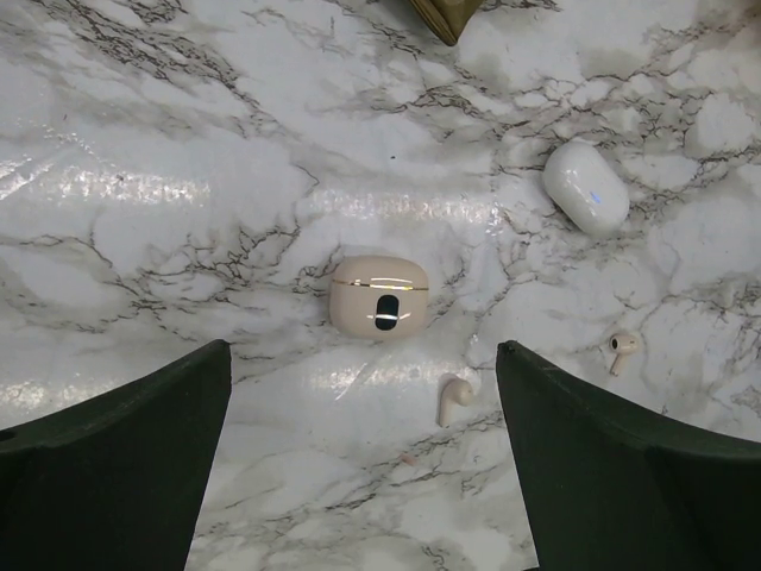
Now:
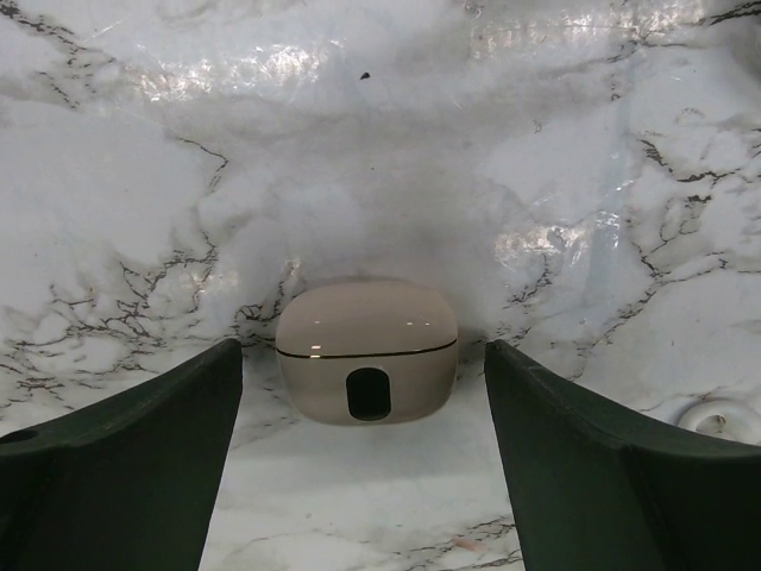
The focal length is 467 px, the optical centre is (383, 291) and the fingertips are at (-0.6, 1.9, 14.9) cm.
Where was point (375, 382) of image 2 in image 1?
[391, 304]
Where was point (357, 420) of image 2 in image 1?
[377, 330]
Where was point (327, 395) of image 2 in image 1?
[365, 310]
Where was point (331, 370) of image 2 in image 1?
[370, 294]
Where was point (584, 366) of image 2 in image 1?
[478, 328]
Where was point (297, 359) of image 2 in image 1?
[352, 287]
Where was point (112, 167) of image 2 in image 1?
[254, 172]
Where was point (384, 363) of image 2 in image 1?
[398, 293]
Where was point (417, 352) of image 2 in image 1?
[415, 289]
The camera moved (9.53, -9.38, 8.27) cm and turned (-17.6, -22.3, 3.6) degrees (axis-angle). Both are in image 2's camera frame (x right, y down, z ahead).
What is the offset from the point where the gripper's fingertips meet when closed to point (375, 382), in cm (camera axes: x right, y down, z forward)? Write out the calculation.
Match in image 1: (391, 304)
Lens distortion: small
With the camera's turn undone = (391, 304) rotated by (17.6, 22.3, -3.6) degrees = (586, 143)
Parallax in y = 143 - 382 = -239 px
Pixels from centre = 143 - 291 = -148 px
Depth = (focal length × move down - pixels from centre × move ahead) / parallax = (467 × (-9.38) - (-148) × 8.27) / (-239) = (-4380.46 - (-1223.96)) / (-239) = -3156.5 / (-239) = 13.2 cm
Right of the camera = (x - centre x) × depth / focal length = (375 - 383) × 13.2 / 467 = -0.2 cm
Down from the camera = (y - centre y) × depth / focal length = (382 - 291) × 13.2 / 467 = 2.6 cm
From the fingertips = (right, down, depth) - fingertips = (-0.2, 2.6, 13.2) - (-0.6, 1.9, 14.9) = (0.4, 0.7, -1.7) cm
Is that point where the fingertips would close? yes
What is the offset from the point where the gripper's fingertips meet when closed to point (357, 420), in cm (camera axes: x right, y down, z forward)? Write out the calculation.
Match in image 1: (377, 330)
Lens distortion: small
With the camera's turn undone = (377, 330) rotated by (17.6, 22.3, -3.6) degrees = (569, 174)
Parallax in y = 174 - 420 = -246 px
Pixels from centre = 174 - 291 = -117 px
Depth = (focal length × move down - pixels from centre × move ahead) / parallax = (467 × (-9.38) - (-117) × 8.27) / (-246) = (-4380.46 - (-967.59)) / (-246) = -3412.87 / (-246) = 13.9 cm
Right of the camera = (x - centre x) × depth / focal length = (357 - 383) × 13.9 / 467 = -0.8 cm
Down from the camera = (y - centre y) × depth / focal length = (420 - 291) × 13.9 / 467 = 3.8 cm
From the fingertips = (right, down, depth) - fingertips = (-0.8, 3.8, 13.9) - (-0.6, 1.9, 14.9) = (-0.2, 1.9, -1.0) cm
Is that point where the fingertips would close? yes
